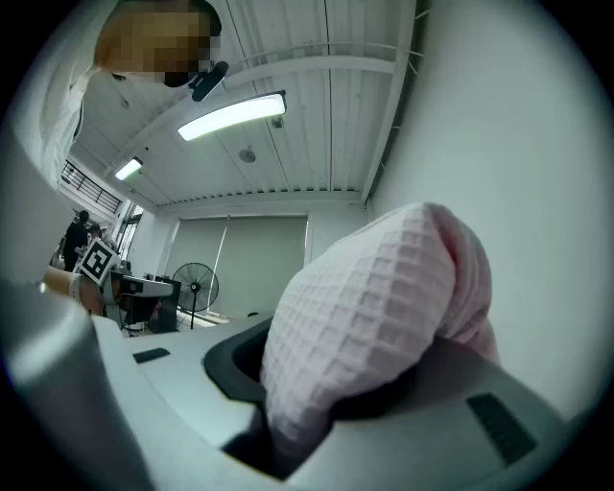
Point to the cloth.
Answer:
(383, 307)

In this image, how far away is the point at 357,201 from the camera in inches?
85.55

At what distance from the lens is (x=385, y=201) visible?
1562 mm

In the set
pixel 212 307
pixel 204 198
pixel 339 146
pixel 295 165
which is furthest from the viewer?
pixel 204 198

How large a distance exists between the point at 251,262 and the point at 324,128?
7.187 feet

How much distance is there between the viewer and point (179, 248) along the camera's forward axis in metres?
2.652

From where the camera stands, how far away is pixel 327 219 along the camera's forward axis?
223.4 cm

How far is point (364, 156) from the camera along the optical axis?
1599 mm

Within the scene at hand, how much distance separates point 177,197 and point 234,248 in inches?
79.78

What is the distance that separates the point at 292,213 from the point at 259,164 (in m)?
0.945

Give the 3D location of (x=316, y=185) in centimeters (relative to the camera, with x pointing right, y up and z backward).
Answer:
(10.5, 92.1, -221.3)

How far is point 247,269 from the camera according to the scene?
7.594 feet

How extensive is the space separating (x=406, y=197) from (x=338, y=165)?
1062mm

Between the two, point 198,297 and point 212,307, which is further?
point 212,307

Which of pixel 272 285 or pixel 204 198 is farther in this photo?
pixel 204 198

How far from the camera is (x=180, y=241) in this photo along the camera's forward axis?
271.8 cm

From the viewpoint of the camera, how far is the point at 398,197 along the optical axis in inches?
47.73

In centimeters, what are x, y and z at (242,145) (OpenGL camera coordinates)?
(-85.8, 125.3, -154.6)
